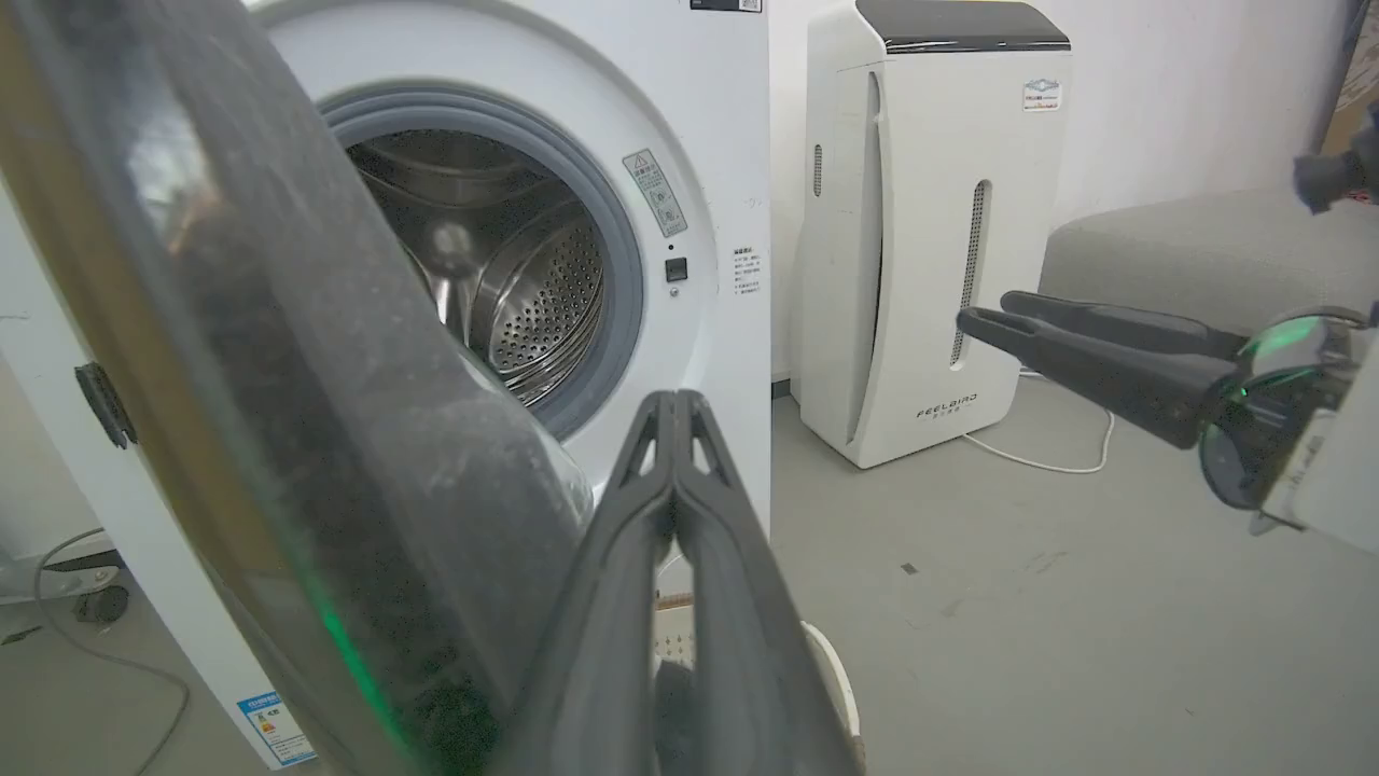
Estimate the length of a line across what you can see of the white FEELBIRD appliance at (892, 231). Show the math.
Real size ~ 41.3 cm
Opposite edges: (802, 227), (1046, 240)
Size in pixels = sqrt((1046 - 802)**2 + (240 - 227)**2) = 244 px
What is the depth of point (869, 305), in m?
0.85
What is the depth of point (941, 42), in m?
0.69
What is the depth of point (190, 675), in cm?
67.6
